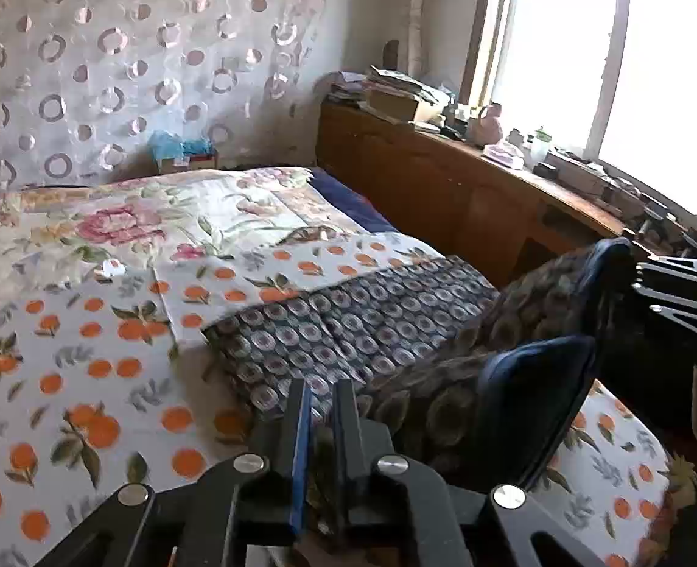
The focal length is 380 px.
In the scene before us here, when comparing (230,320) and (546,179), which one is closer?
(230,320)

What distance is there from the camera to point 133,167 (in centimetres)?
173.7

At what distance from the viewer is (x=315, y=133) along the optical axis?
228.5 centimetres

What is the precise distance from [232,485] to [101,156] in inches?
82.97

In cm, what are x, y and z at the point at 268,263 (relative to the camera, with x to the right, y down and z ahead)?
(-8.7, -2.2, 40.3)

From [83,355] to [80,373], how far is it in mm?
20

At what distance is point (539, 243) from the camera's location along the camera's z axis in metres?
1.312

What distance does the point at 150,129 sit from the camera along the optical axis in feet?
5.536

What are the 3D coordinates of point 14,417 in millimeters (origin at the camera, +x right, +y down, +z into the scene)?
(-234, 92, 173)

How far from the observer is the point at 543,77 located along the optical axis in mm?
1564

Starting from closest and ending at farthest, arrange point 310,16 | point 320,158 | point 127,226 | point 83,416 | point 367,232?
point 83,416, point 127,226, point 367,232, point 310,16, point 320,158

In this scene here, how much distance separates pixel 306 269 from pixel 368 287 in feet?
0.301

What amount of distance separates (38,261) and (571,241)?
5.426ft

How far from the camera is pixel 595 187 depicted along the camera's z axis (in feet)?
4.430

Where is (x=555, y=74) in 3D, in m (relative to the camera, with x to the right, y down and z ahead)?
(1.074, -1.075, 1.501)

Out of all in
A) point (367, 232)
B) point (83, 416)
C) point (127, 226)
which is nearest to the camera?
point (83, 416)

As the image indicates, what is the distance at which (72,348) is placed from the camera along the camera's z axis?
0.242m

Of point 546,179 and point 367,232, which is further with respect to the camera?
point 546,179

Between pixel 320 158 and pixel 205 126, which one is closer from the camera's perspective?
pixel 205 126

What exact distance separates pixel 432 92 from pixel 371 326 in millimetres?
1760

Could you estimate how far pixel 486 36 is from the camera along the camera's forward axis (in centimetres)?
164.4

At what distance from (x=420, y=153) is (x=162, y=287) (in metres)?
1.565

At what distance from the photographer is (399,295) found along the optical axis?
34.6 cm
